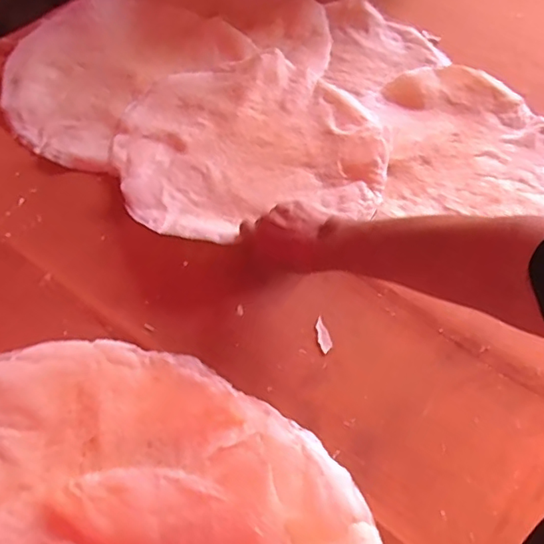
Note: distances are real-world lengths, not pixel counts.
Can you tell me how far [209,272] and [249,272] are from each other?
0.155ft

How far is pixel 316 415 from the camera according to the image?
0.545 m

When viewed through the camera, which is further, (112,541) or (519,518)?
(519,518)

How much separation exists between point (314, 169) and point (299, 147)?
0.041 m

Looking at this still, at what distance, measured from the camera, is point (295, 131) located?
734mm

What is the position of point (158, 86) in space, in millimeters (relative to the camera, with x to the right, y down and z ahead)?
(-162, -265, 759)

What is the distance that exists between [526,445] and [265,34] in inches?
26.93

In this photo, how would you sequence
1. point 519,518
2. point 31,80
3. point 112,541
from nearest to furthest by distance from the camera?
point 112,541 → point 519,518 → point 31,80

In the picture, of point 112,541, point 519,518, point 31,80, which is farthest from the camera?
point 31,80

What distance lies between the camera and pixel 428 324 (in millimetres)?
604

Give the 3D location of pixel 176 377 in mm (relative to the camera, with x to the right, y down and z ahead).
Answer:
(-93, 103, 520)

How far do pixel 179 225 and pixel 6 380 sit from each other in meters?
0.243

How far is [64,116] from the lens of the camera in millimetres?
726

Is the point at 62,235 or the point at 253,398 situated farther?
the point at 62,235

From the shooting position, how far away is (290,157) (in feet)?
2.331

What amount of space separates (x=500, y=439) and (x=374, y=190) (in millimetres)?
328

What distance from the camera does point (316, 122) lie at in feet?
2.444

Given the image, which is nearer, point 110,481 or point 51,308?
point 110,481

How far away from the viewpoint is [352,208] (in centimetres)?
66.6

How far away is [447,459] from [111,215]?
0.470 metres

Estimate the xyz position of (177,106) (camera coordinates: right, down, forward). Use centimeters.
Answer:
(-13.1, -23.0, 73.5)

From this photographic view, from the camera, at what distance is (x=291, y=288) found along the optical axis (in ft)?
2.029

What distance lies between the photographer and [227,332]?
58.9 cm
